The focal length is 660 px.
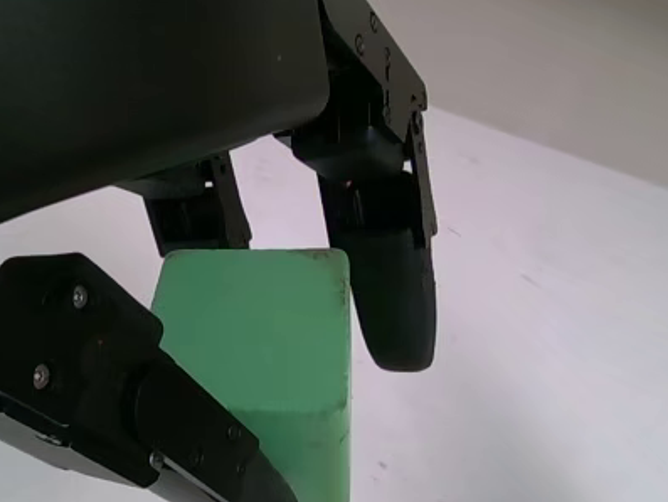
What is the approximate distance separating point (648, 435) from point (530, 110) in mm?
322

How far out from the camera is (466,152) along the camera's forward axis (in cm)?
59.9

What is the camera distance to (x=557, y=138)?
0.66 meters

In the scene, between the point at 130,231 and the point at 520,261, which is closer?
the point at 130,231

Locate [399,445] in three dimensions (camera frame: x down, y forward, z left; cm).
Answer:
(10.0, 34.2, -3.3)

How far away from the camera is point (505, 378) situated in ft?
1.35

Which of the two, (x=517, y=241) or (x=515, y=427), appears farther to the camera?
(x=517, y=241)

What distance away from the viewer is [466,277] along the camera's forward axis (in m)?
0.47

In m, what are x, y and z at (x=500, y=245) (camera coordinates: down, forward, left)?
(-0.004, 0.512, -0.124)

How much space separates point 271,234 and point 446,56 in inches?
10.72

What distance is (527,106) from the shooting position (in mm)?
635

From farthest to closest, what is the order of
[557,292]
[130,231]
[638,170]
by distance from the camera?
[638,170] > [557,292] > [130,231]

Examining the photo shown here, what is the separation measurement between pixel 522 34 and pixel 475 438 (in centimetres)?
37.2

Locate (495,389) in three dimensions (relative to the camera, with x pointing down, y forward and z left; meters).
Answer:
(0.082, 0.400, -0.095)

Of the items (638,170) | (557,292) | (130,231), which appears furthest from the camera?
(638,170)

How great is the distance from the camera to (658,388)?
18.61 inches

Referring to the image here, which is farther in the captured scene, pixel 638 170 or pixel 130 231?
pixel 638 170

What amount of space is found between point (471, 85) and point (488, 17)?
0.06 m

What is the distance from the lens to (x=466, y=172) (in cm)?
56.7

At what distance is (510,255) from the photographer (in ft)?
1.68

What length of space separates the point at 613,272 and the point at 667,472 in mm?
189

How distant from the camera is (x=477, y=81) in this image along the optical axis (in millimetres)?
613

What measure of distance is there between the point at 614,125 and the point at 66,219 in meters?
0.52
